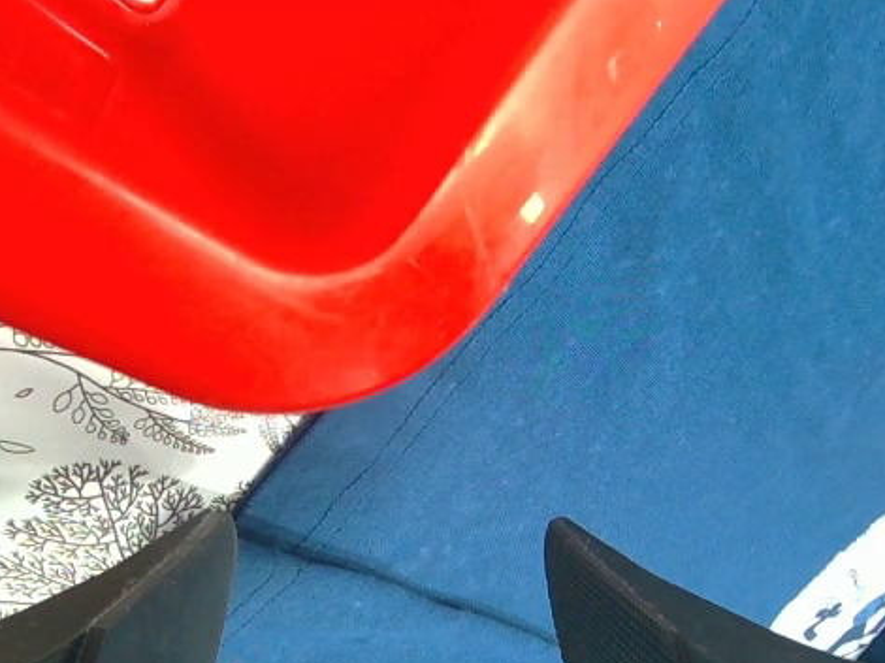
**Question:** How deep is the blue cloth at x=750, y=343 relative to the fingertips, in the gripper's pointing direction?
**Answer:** 3.0 in

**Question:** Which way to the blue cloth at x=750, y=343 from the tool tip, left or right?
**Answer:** right

